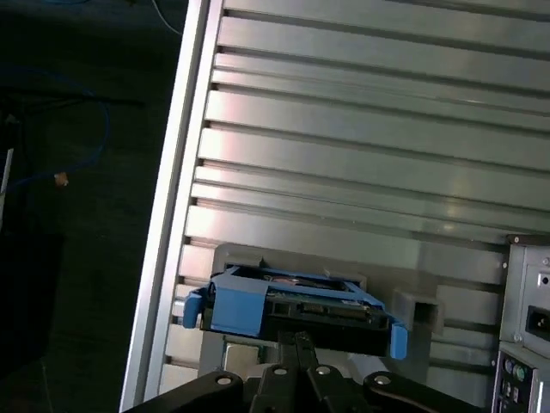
Prompt: how much further back is the point at (x=125, y=366) compared to the slatted table at (x=361, y=128)
Roughly is fine. Answer "n/a" if you can't see it.
Response: I'd say 77cm.

Prompt: Give the depth of the point at (x=83, y=154) relative to the camera. Roughly is fine.
Response: About 116cm.

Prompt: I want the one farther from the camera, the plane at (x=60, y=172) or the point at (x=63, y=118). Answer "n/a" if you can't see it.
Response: n/a

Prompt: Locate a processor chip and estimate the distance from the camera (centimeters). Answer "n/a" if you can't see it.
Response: n/a

